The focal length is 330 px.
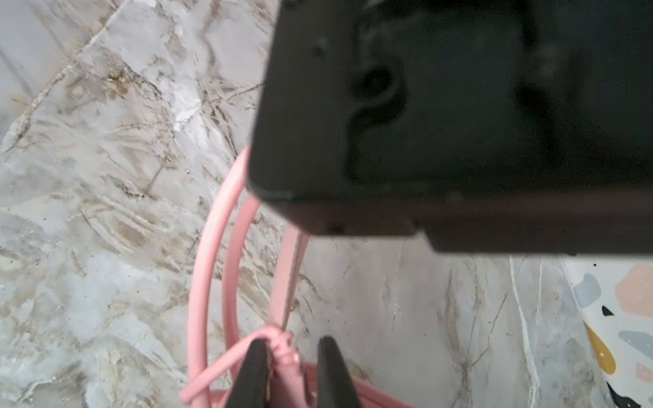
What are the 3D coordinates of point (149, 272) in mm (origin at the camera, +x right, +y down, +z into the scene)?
(-130, 46, 238)

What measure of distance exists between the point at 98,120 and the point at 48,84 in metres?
0.042

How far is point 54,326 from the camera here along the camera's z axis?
207 millimetres

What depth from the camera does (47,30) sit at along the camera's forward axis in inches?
8.88

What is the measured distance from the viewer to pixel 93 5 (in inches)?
9.61

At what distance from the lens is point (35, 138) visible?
21.4 centimetres

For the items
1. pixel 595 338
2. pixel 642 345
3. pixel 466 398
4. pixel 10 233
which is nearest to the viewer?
pixel 10 233

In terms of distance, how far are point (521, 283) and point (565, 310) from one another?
0.077 metres

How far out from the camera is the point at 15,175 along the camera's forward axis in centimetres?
20.6

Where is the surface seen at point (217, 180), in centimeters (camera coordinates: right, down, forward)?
(-9.3, -1.9, 27.2)

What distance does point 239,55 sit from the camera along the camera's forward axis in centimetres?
29.9

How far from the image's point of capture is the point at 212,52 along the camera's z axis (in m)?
0.287

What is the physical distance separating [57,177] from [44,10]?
0.130 meters

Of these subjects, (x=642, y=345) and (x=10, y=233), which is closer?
(x=10, y=233)

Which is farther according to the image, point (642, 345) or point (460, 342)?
point (642, 345)

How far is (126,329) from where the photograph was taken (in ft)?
0.742

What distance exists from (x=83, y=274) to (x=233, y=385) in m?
0.202
